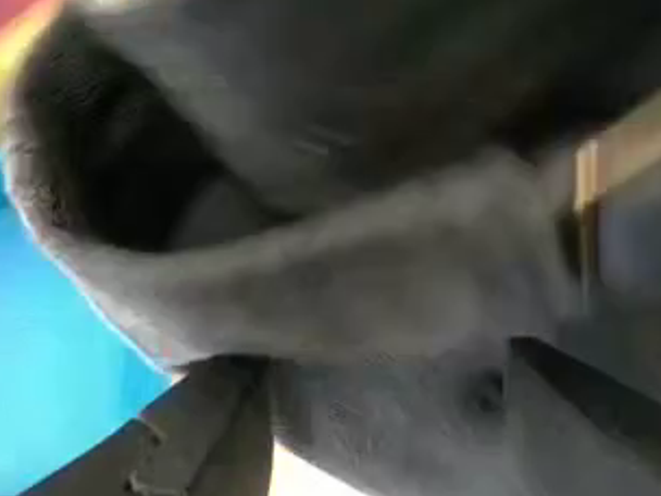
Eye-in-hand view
By what amount is the surface at (1, 442) deeper than the surface at (649, 412)?
Options: 26.4 cm | 13.4 cm
Answer: 26.4 cm
Camera distance of the surface at (70, 449)?
Options: 60.7 cm | 33.5 cm
Answer: 33.5 cm
From the camera, how far is the surface at (51, 292)?
Options: 14.8 cm | 34.2 cm | 22.5 cm
Answer: 34.2 cm
depth from camera for the surface at (125, 388)
Options: 58.2 cm | 33.1 cm
Answer: 33.1 cm
I want to know how far the surface at (59, 310) is from the surface at (51, 292).
Answer: 1.0 cm
Taking depth into account, what's the distance between the surface at (70, 449) and the surface at (649, 412)?
Options: 13.3 cm | 20.4 cm | 31.2 cm | 8.7 cm
Answer: 31.2 cm
How far away from the viewer does the surface at (59, 310) sit?
Options: 34.0 cm | 21.0 cm | 8.0 cm | 12.9 cm
Answer: 34.0 cm
